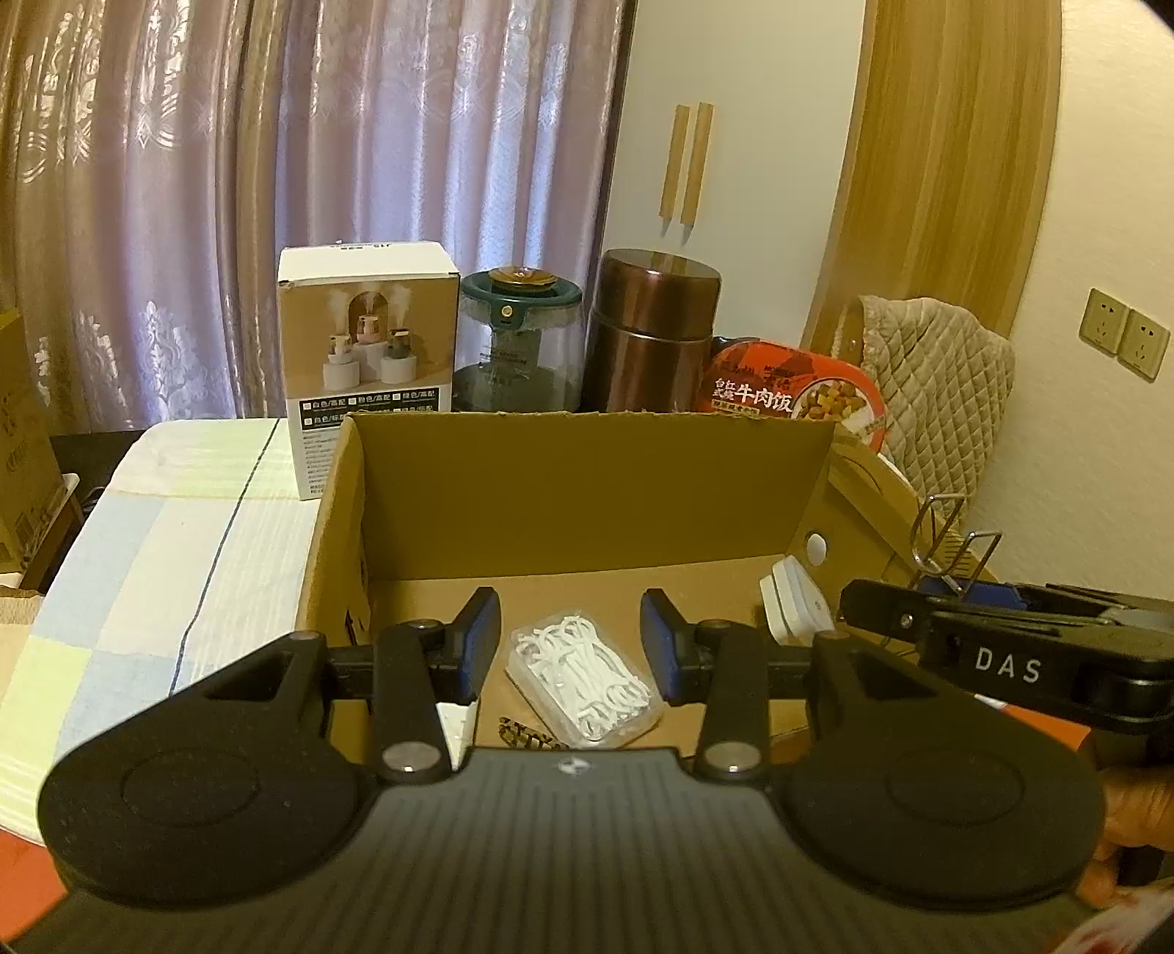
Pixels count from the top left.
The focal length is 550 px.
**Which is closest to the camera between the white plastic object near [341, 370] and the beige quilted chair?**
The white plastic object.

